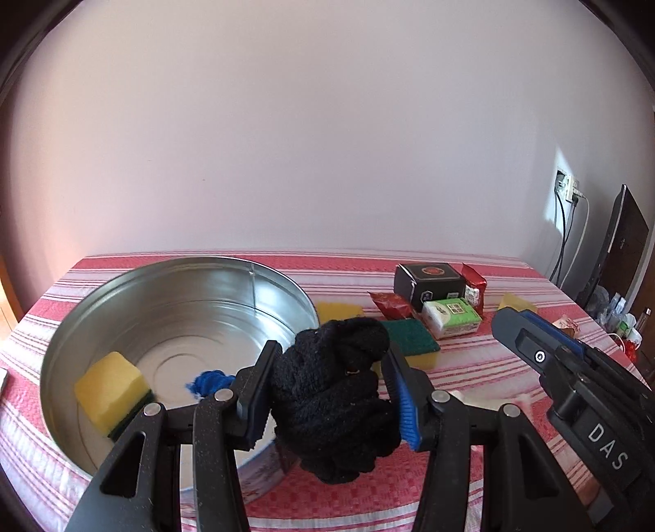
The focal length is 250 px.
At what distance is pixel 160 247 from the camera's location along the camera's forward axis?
1.448ft

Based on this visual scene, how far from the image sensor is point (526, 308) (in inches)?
11.93

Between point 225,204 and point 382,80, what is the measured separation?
0.373 meters

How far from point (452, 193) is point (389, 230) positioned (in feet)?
0.555

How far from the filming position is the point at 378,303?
30.8cm

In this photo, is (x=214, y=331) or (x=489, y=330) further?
(x=489, y=330)

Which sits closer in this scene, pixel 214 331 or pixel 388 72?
pixel 214 331

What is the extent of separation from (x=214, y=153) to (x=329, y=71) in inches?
9.83

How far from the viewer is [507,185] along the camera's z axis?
0.479 meters

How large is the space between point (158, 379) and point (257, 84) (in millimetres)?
450

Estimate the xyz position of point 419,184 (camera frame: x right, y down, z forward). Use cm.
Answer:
(18.1, -19.4, 45.8)

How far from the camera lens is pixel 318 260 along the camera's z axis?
45.3cm

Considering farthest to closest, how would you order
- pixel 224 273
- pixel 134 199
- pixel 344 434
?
pixel 134 199, pixel 224 273, pixel 344 434

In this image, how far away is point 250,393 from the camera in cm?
7.5

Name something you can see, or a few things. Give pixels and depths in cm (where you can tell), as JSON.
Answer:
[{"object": "yellow sponge", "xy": [109, 387]}, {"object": "round metal tin", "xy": [172, 295], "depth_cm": 27.5}, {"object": "blue yarn ball", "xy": [209, 383], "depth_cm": 17.3}]

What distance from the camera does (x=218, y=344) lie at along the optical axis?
0.809 feet

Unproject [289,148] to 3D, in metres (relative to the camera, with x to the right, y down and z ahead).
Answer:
(-0.069, -0.229, 0.391)

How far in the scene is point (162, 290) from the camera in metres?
0.268
